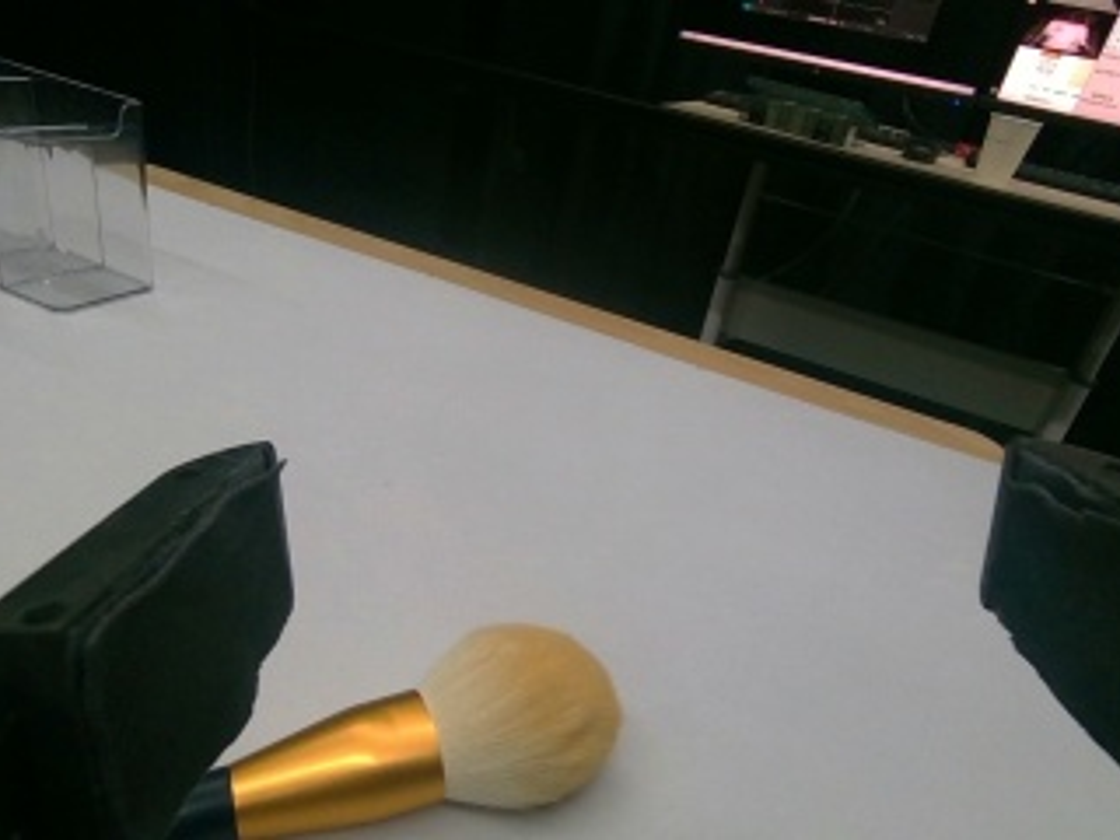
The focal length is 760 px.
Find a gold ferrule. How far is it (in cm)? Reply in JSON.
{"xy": [344, 775], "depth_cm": 17.5}
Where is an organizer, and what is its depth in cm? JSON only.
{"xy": [5, 145], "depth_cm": 35.1}
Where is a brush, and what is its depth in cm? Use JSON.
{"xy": [495, 740], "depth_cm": 18.1}
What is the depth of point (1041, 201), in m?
1.032
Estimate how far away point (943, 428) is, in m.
0.521
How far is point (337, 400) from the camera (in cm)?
36.5
